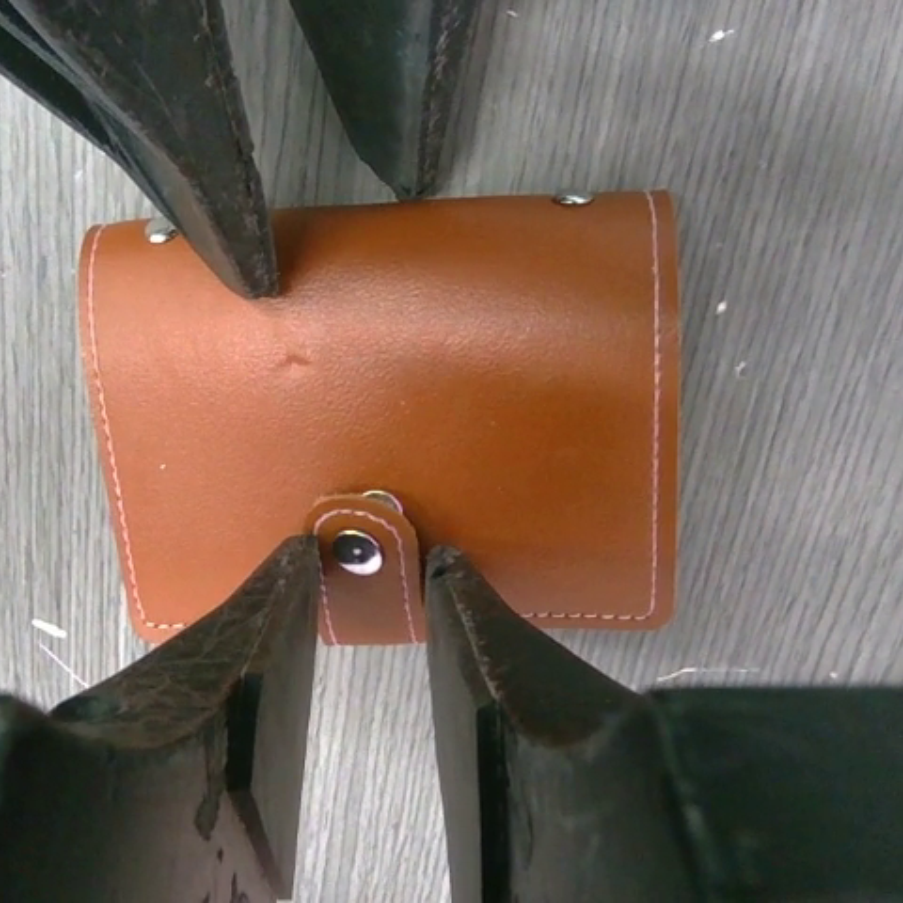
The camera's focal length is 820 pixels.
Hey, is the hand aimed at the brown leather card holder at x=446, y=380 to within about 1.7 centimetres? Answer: No.
